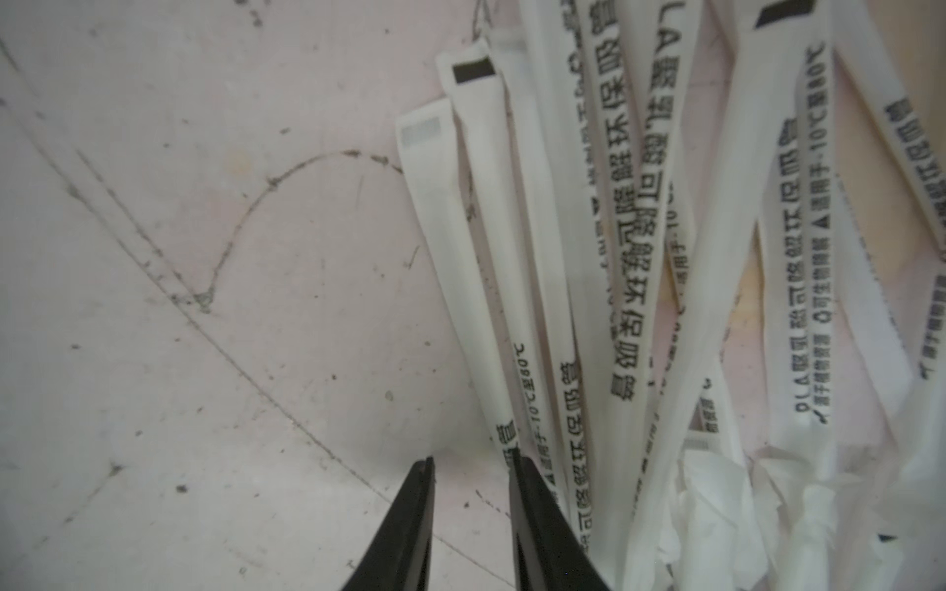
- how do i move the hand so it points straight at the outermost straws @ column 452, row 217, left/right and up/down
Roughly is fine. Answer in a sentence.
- Relative to where the gripper currently aims, the outermost straws @ column 452, row 217 lies 5 mm left and 65 mm up.
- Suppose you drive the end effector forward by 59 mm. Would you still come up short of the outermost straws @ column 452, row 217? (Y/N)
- N.
